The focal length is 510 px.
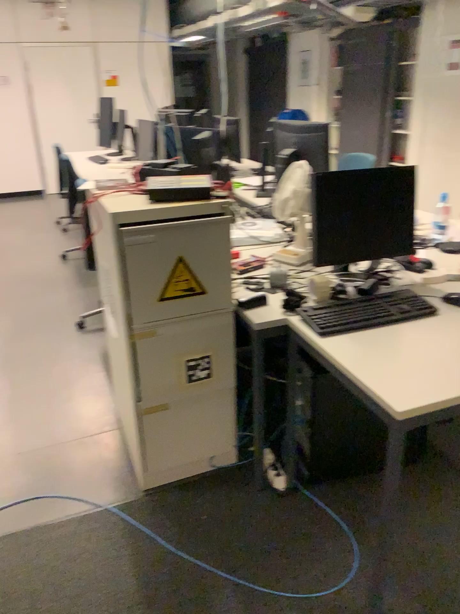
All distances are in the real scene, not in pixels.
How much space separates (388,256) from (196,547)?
4.25ft

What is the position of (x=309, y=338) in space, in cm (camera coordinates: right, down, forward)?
(25, 12, 159)

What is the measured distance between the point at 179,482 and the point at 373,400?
3.48 ft

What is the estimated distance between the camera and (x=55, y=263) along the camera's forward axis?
470 cm

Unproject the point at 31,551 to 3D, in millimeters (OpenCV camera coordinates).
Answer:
(-681, 864, 1752)

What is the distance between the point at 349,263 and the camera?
2.05 meters

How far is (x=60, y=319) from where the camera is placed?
353 cm

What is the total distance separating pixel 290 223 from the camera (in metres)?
2.17

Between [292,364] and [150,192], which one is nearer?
[150,192]

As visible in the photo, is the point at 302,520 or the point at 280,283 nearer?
the point at 302,520

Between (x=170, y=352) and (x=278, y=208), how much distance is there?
2.70ft

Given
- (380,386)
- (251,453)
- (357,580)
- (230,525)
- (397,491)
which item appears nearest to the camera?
(380,386)

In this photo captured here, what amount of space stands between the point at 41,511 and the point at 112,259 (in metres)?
1.02

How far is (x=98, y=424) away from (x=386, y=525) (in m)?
1.34

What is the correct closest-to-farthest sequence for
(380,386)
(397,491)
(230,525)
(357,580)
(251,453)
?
(380,386) → (357,580) → (230,525) → (397,491) → (251,453)

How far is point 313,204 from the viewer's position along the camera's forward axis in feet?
6.17

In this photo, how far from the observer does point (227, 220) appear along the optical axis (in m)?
1.75

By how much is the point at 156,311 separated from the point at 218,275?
0.25m

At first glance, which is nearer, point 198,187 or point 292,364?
point 198,187

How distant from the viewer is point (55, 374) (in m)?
2.84

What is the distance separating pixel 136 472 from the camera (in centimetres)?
200

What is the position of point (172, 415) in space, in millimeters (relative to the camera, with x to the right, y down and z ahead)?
(-215, 435, 1934)

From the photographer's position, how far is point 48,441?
2.31m
